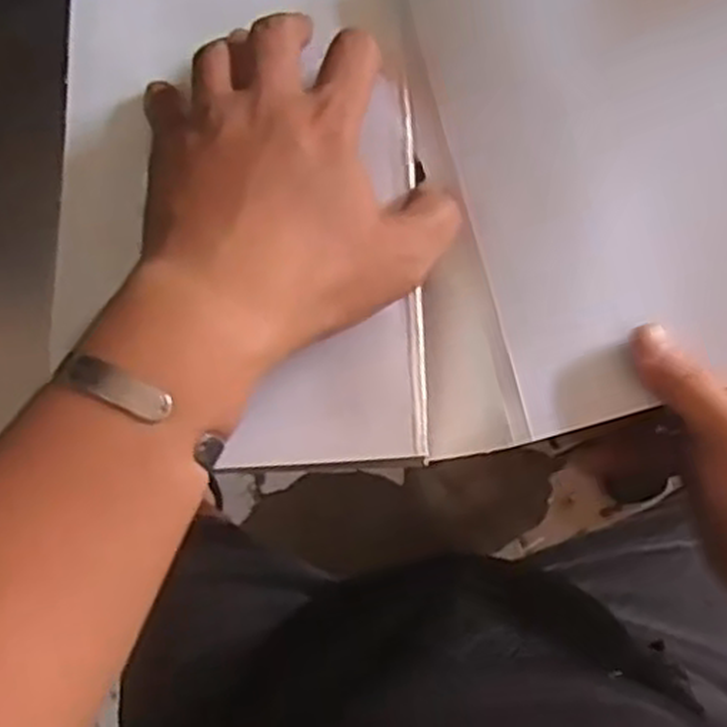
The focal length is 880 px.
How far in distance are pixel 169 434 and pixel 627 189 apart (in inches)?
8.78

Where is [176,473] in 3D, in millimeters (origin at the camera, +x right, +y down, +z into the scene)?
(-61, 36, 294)

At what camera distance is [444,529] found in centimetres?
119.5

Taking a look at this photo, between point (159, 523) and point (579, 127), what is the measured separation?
0.789 feet

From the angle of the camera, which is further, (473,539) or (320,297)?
(473,539)

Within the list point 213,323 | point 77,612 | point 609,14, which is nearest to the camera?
point 77,612

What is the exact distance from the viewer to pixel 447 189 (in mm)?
384

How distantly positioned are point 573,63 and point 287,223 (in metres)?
0.155

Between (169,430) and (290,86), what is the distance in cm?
14.4

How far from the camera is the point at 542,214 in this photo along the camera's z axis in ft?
1.252

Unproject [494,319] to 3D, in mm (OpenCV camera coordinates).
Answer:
(57, -19, 375)

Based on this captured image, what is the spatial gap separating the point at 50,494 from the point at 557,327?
0.214 metres

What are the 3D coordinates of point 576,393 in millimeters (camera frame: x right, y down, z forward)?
(92, 13, 375)

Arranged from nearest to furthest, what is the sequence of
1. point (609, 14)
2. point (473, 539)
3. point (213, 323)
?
1. point (213, 323)
2. point (609, 14)
3. point (473, 539)

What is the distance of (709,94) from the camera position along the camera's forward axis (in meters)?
0.368

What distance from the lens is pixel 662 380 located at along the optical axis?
1.181ft

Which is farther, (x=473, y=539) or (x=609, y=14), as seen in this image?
(x=473, y=539)

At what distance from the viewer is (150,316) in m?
0.303

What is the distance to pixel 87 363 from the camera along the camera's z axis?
30.0cm

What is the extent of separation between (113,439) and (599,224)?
0.734 ft

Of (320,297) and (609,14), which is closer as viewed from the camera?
(320,297)

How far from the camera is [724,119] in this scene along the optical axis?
368 millimetres

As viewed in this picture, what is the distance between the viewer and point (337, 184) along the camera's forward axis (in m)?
0.331
